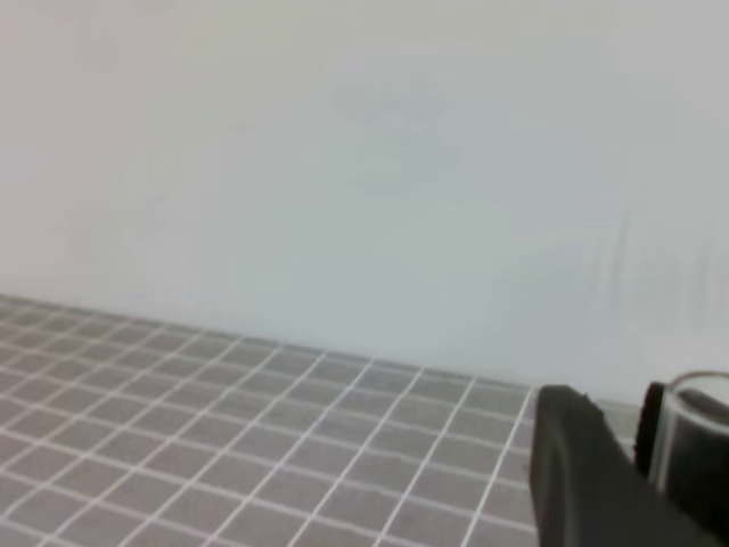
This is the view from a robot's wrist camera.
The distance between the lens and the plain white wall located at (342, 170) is 58.6 cm.
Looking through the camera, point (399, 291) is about 60.7 cm away.
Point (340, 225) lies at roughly 60.8 cm from the camera.
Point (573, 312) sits 54.6 cm from the camera.
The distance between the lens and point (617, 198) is 49.8 cm.
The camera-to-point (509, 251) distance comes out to 54.8 cm.
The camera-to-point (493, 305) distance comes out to 57.3 cm.
